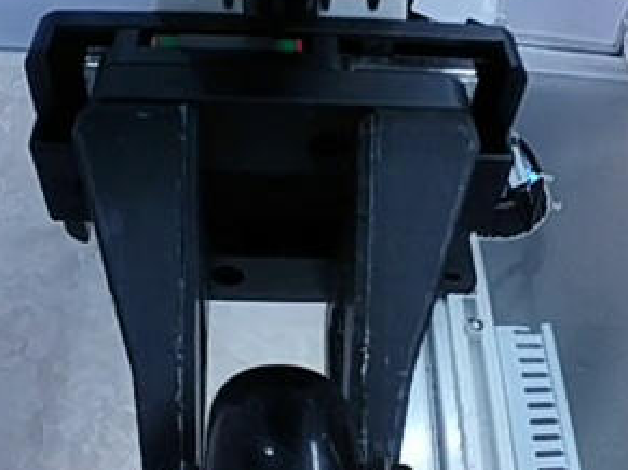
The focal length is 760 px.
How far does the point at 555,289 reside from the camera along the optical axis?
0.503 metres

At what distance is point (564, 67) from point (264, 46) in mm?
595

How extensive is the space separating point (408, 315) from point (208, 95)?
5.3cm

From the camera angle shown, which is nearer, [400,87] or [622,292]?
[400,87]

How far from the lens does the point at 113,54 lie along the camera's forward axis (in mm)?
143

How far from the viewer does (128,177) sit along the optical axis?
123 millimetres

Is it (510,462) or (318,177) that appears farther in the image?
(510,462)

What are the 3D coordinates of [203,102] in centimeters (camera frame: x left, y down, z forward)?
(2.0, -2.4, 13.4)

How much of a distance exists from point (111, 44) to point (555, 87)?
0.573 metres

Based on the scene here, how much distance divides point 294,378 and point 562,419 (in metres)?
0.389

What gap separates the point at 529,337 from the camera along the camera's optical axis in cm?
47.5

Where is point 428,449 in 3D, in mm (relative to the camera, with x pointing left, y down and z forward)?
(-65, 122, 419)

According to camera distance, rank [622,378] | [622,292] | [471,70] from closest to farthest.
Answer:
[471,70] → [622,378] → [622,292]

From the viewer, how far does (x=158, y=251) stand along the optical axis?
0.117m

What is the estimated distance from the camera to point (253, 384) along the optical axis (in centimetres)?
9.1

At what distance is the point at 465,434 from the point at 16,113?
0.411 m

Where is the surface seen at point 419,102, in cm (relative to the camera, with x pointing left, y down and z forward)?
(-1.9, -2.4, 13.5)

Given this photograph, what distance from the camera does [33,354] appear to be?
0.432 meters

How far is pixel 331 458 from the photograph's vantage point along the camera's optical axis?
0.281ft

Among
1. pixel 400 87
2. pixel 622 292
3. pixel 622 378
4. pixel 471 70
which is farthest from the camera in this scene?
pixel 622 292

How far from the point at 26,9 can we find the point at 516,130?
0.468m

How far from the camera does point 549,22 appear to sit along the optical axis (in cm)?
69.1

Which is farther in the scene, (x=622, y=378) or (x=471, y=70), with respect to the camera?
(x=622, y=378)
